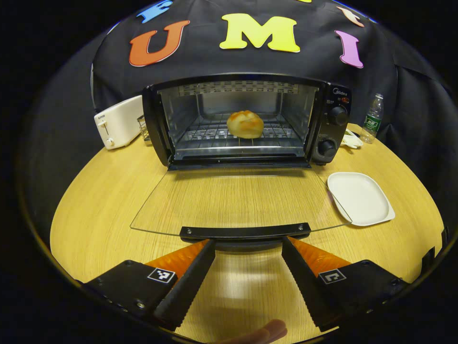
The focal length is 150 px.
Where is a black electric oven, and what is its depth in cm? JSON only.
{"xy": [330, 124], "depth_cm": 20.6}
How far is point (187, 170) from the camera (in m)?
0.26
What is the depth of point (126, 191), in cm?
23.0
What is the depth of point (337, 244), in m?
0.17
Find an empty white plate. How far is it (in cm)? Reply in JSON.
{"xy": [361, 198], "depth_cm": 22.3}
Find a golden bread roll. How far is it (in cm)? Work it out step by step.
Position in the image: (245, 123)
Edges: (226, 124), (263, 124)
Size in pixels = 263 − 226 = 37 px
Real size ≈ 6.5 cm
Distance from the camera = focal length × real size ÷ size in pixels = 150 × 6.5 ÷ 37 = 26.4 cm
